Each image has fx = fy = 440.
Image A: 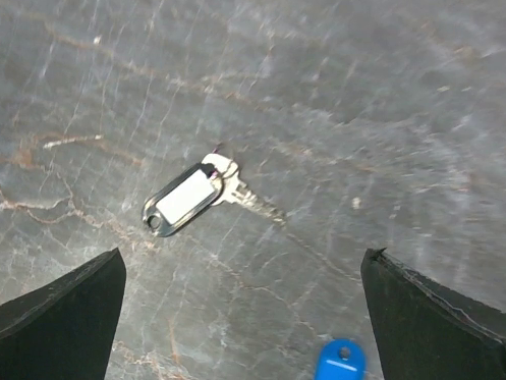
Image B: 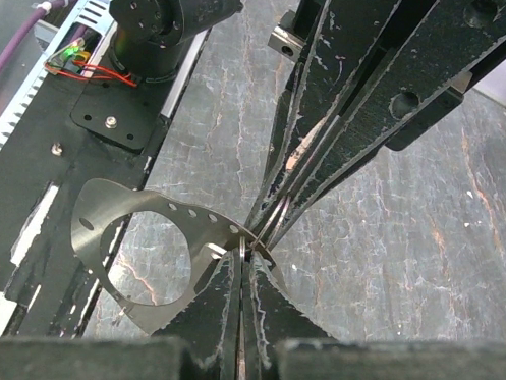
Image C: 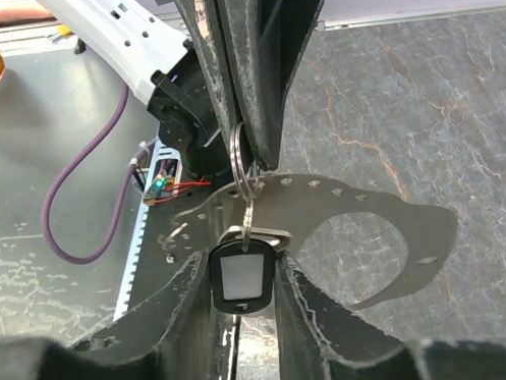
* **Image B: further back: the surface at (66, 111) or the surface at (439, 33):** the surface at (66, 111)
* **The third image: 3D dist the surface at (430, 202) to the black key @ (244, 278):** 361 mm
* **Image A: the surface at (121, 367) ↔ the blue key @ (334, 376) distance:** 106 mm
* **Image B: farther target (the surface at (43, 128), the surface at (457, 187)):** the surface at (457, 187)
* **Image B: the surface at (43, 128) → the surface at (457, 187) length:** 480 mm
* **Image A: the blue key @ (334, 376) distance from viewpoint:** 205 mm
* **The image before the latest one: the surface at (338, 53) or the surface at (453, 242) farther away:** the surface at (453, 242)
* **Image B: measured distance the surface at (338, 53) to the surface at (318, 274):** 324 mm
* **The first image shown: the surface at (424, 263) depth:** 216 mm
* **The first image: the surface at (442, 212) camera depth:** 220 mm
